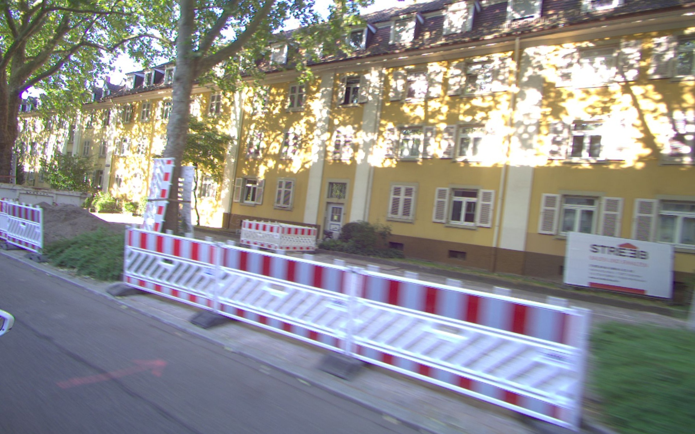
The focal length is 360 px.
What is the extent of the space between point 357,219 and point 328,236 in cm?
222

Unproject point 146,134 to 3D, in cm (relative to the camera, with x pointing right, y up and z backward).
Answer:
(-1713, 752, -3022)

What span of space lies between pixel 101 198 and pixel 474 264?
29733 millimetres

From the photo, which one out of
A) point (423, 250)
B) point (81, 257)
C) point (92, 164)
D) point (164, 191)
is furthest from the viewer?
point (92, 164)

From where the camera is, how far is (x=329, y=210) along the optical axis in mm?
20241

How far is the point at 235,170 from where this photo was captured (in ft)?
79.6

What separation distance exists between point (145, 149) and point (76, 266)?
87.8ft

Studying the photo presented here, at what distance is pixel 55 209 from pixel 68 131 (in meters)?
34.5

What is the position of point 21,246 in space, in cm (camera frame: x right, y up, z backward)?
(-760, -44, -829)

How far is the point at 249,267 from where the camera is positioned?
184 inches

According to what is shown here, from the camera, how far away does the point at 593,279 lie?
12115mm

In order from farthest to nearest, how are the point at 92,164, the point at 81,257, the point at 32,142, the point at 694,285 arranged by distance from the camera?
the point at 32,142
the point at 92,164
the point at 694,285
the point at 81,257

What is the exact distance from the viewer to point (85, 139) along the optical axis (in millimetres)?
37022

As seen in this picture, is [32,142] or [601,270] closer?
[601,270]

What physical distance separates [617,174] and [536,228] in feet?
11.0

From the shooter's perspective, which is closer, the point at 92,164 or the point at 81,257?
the point at 81,257

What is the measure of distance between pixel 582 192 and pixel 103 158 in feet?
129

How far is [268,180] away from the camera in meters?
22.7

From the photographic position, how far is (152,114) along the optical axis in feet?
98.5

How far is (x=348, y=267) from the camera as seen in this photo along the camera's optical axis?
41.5 feet

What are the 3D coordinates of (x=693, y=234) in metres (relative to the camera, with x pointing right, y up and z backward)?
(12.17, -0.27, -12.62)

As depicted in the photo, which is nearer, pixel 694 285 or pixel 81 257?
pixel 81 257

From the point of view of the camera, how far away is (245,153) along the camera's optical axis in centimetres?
2393
